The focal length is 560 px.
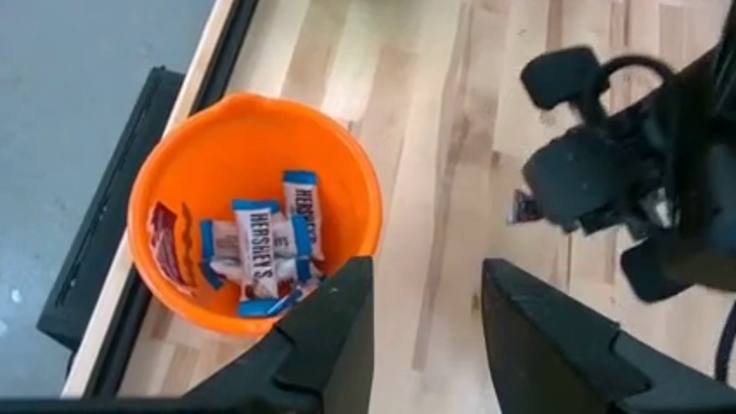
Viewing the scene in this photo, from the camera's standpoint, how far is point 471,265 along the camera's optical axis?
520 millimetres

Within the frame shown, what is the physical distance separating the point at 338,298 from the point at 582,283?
0.49 meters

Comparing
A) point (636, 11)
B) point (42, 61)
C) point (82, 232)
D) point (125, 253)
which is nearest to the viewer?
point (125, 253)

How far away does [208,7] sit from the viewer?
1.59 meters

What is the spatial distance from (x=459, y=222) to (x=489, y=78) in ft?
0.55

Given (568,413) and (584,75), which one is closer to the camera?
(568,413)

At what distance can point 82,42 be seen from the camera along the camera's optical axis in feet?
5.03

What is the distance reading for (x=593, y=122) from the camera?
388 mm

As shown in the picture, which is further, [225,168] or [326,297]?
[225,168]

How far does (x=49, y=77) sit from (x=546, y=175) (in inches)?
60.23

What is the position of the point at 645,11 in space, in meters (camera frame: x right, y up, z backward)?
(0.328, 0.231, -0.645)

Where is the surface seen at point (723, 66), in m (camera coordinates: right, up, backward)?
(0.172, 0.068, -0.264)

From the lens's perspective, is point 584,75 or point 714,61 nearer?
point 714,61

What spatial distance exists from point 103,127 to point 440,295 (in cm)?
123.7

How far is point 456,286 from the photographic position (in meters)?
0.51

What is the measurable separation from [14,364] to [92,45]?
2.748 feet

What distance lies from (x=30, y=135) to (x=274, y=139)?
1.27 meters

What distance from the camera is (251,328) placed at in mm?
353

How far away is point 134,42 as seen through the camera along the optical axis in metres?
1.54

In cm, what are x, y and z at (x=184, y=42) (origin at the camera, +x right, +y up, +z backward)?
(-51.0, 45.8, -154.9)

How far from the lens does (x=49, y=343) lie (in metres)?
1.26

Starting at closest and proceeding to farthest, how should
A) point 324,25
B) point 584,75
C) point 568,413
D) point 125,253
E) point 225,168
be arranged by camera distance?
point 568,413 → point 584,75 → point 225,168 → point 125,253 → point 324,25

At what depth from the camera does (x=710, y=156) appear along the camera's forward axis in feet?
0.88
